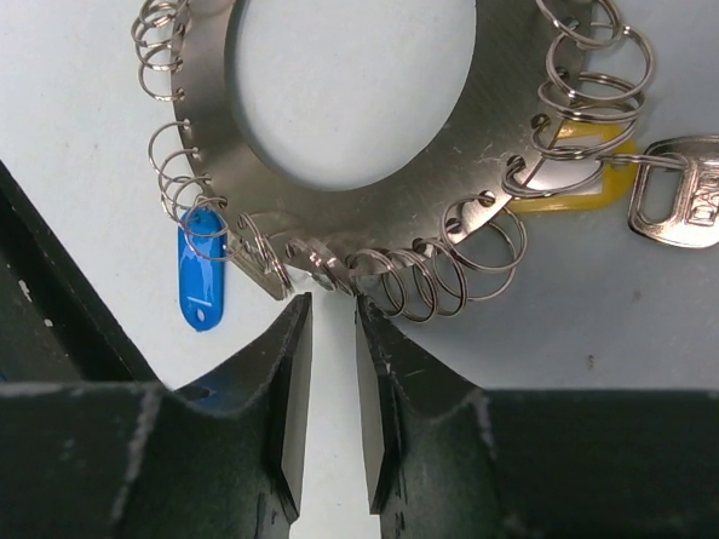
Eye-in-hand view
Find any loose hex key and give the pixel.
I'd need a view that shows the loose hex key, and this one doesn't.

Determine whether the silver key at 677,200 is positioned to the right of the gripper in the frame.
yes

